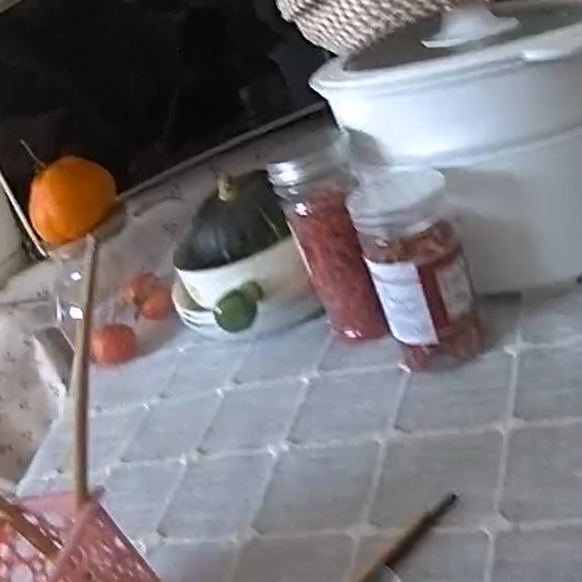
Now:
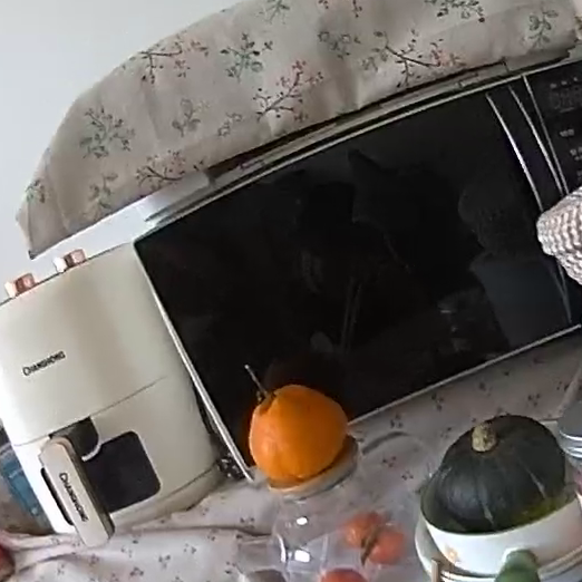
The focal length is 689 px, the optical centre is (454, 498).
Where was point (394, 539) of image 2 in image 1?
[162, 294]
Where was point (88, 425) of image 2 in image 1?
out of view
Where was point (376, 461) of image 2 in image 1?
[154, 226]
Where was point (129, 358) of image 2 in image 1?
out of view
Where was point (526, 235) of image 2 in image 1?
hidden
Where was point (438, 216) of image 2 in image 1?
[213, 2]
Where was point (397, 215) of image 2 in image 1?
[174, 3]
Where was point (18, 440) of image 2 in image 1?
out of view
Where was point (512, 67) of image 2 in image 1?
out of view
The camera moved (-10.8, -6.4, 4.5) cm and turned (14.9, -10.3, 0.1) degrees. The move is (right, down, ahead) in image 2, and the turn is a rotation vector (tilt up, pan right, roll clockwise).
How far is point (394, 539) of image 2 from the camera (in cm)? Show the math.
Same point in image 1: (162, 294)
Lens distortion: too large to triangulate
Depth ~ 61.8 cm
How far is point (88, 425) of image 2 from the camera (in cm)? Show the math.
Same point in image 1: out of view, so can't triangulate
Depth ~ 62.5 cm
